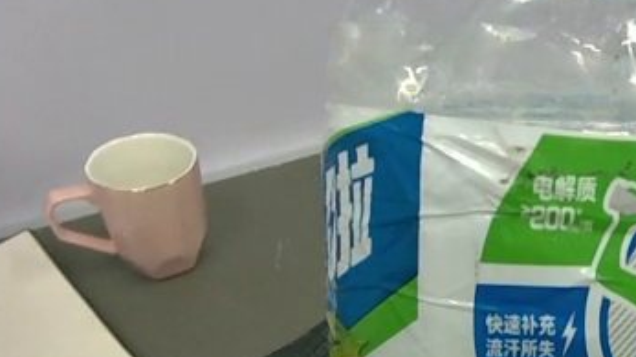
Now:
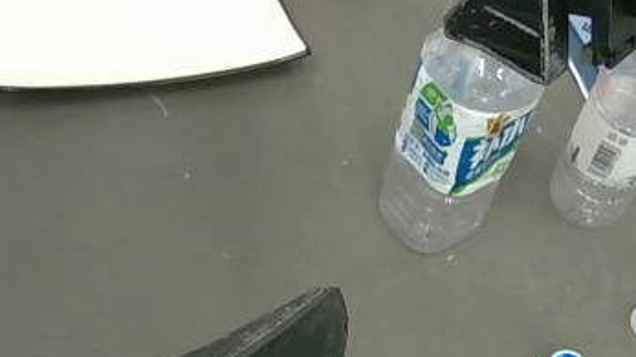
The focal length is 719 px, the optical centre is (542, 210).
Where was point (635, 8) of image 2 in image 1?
hidden
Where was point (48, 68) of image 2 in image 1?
out of view
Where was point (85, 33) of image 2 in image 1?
out of view
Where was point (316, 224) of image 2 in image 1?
out of view
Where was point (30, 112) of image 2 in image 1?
out of view
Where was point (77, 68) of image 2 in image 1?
out of view
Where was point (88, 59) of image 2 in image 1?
out of view
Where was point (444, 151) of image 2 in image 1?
out of view
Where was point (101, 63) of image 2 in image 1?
out of view
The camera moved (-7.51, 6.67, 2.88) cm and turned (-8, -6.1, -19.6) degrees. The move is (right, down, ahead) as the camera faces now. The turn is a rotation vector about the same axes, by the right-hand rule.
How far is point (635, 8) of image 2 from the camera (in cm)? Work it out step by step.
Match in image 1: hidden, so can't triangulate
Depth by eye ≈ 32.3 cm
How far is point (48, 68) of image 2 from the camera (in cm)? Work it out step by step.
Match in image 1: out of view, so can't triangulate
Depth by eye ≈ 46.7 cm
